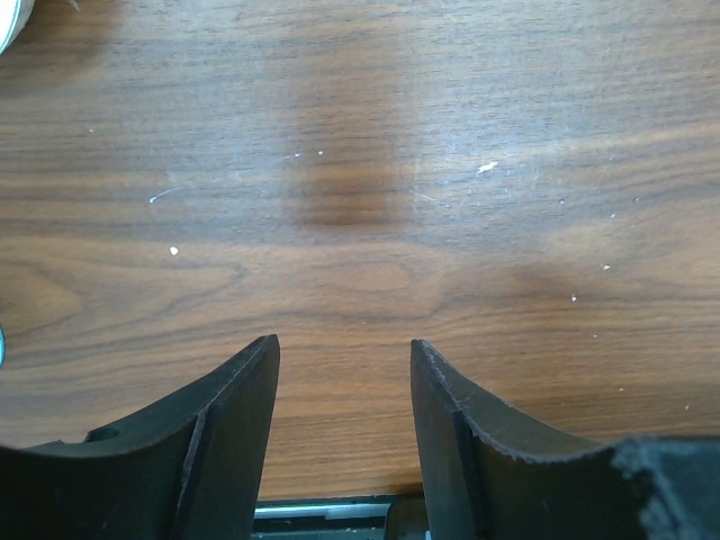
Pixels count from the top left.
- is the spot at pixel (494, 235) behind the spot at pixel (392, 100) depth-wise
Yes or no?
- Yes
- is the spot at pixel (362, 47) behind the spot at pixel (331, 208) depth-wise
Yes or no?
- No
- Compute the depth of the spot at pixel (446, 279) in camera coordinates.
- 221 millimeters
